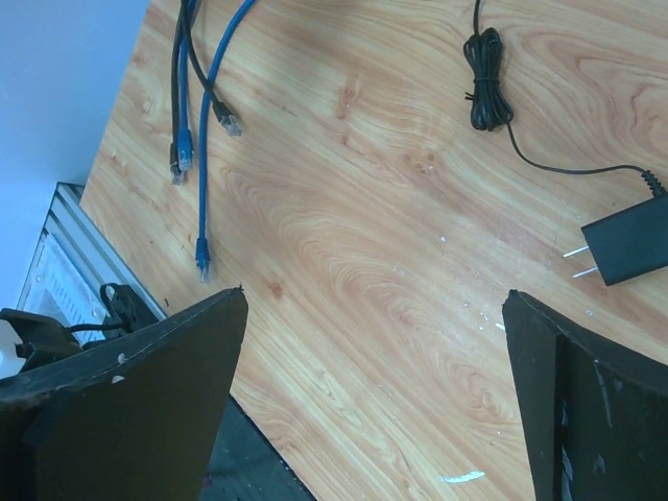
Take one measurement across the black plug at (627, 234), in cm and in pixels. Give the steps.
Real span ≈ 3.3 cm
Opposite edges: (618, 213), (643, 272)
Apparent span = sqrt((643 - 618)^2 + (272 - 213)^2) = 64 px
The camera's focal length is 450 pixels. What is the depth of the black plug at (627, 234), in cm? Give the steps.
Distance from the camera = focal length * real span / apparent span = 450 * 3.3 / 64 = 23.2 cm
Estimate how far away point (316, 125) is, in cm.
37.2
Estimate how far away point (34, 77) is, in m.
0.509
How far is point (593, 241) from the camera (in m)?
0.237
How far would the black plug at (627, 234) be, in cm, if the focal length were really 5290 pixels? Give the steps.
Distance from the camera = focal length * real span / apparent span = 5290 * 3.3 / 64 = 272.8 cm
